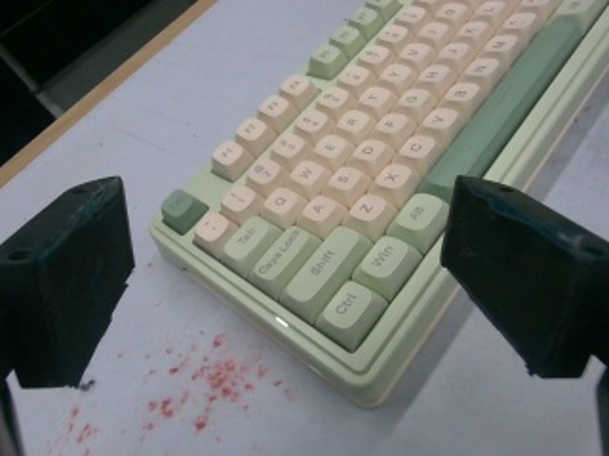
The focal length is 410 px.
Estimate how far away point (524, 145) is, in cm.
17.1
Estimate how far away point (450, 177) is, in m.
0.166
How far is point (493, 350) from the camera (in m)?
0.148
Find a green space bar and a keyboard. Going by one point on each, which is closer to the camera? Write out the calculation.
Green space bar: pixel (467, 160), depth ≈ 16.8 cm
Keyboard: pixel (438, 90), depth ≈ 20.0 cm
Compare the depths: 16.8 < 20.0
Closer: green space bar
